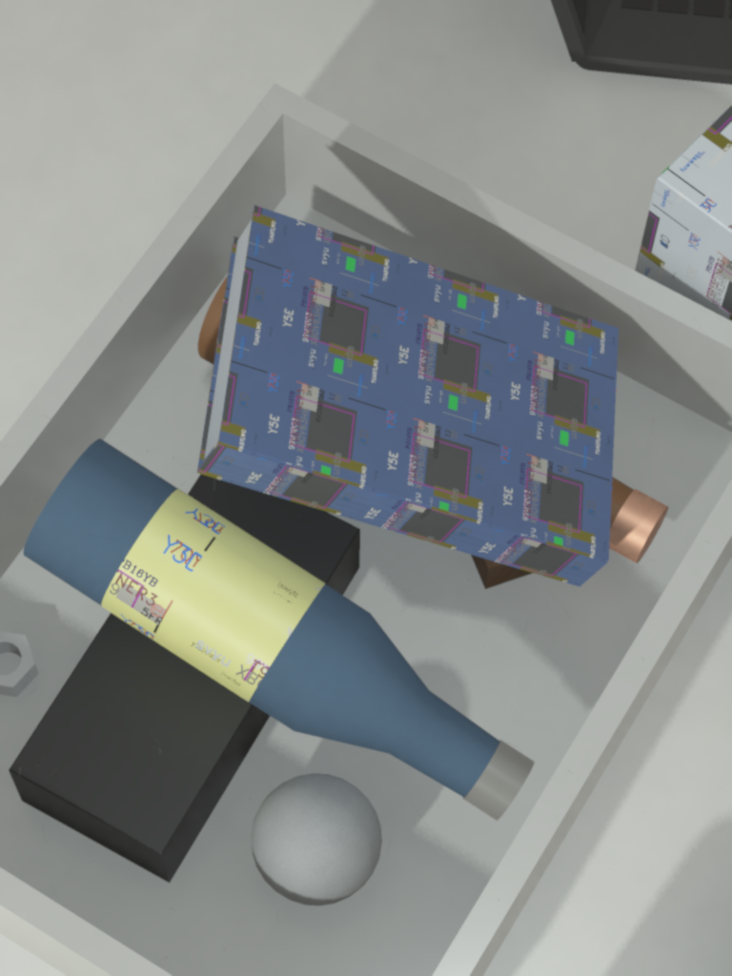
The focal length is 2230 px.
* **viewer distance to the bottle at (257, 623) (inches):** 36.5
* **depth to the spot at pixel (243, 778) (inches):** 39.7
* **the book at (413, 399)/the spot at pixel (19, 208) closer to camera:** book at (413, 399)
